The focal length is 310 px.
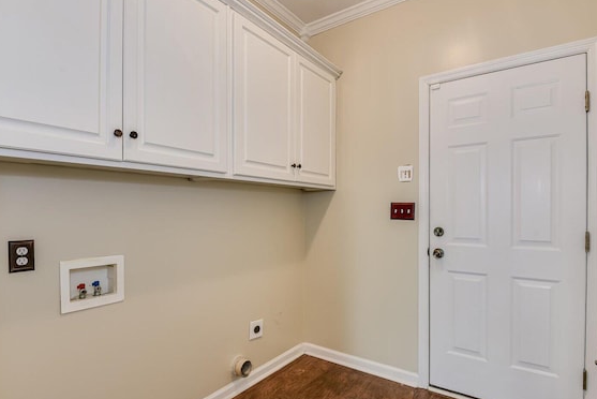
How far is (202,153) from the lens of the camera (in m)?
1.54

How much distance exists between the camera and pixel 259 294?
2191 mm

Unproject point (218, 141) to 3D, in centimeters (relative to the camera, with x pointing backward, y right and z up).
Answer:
(-161, -40, 29)

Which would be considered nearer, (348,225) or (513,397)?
(513,397)

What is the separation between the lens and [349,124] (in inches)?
95.3

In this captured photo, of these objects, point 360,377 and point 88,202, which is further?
point 360,377

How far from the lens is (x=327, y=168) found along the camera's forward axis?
2.38m

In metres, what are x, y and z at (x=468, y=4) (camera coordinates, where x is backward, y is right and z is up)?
(-1.95, 1.06, 1.21)

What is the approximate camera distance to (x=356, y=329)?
2.34m

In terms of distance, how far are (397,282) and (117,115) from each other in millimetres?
1894

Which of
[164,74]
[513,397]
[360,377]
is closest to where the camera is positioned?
[164,74]

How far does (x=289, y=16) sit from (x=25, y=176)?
6.84ft

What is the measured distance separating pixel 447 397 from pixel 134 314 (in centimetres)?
191

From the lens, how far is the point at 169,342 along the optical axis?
166 cm

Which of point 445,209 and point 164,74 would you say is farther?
point 445,209

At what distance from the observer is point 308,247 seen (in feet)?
8.57

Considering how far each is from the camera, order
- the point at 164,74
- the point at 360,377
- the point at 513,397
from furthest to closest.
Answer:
the point at 360,377, the point at 513,397, the point at 164,74

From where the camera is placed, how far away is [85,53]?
115 cm

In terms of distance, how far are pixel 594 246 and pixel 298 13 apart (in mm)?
2454

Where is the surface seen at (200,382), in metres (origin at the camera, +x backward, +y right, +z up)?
(-1.79, -0.55, -1.04)

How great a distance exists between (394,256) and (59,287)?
1.87m

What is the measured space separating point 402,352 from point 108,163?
6.80 ft

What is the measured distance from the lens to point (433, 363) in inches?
79.4
